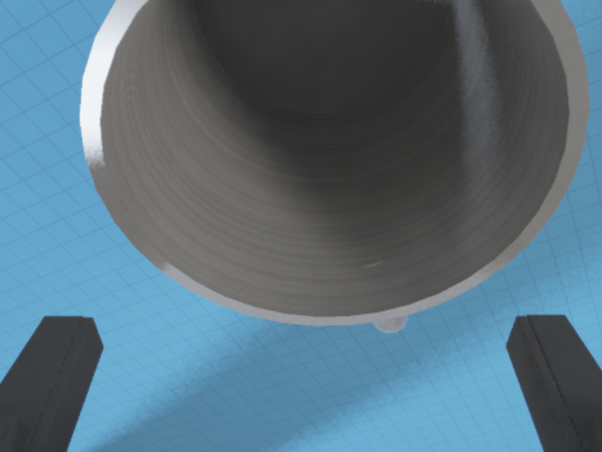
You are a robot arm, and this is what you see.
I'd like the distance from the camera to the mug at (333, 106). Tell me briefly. The z-distance from the camera to the mug at (333, 106) is 0.182 m.
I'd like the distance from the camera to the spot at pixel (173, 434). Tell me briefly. The z-distance from the camera to the spot at pixel (173, 434) is 0.334 m.
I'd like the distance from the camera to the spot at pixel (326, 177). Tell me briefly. The z-distance from the camera to the spot at pixel (326, 177) is 0.155 m.
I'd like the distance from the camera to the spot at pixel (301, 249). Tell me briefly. The z-distance from the camera to the spot at pixel (301, 249) is 0.132 m.
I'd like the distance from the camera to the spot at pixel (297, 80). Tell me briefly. The z-distance from the camera to the spot at pixel (297, 80) is 0.176 m.
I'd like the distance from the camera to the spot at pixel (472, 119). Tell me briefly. The z-distance from the camera to the spot at pixel (472, 119) is 0.130 m.
